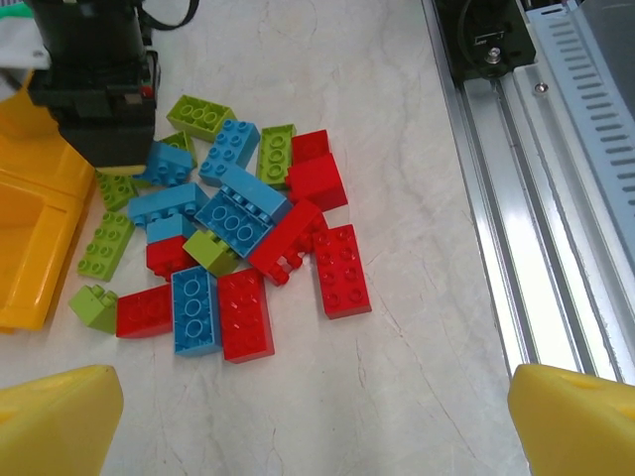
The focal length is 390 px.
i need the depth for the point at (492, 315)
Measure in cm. 26.0 centimeters
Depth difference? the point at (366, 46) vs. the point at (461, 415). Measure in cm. 15.8 centimeters
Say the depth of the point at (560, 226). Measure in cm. 27.5 centimeters
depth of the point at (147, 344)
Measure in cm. 31.0 centimeters
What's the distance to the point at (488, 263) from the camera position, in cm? 27.6 centimeters
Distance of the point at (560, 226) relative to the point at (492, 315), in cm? 8.3 centimeters
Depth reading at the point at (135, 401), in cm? 29.2 centimeters
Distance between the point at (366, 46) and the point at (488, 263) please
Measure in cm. 25.7 centimeters
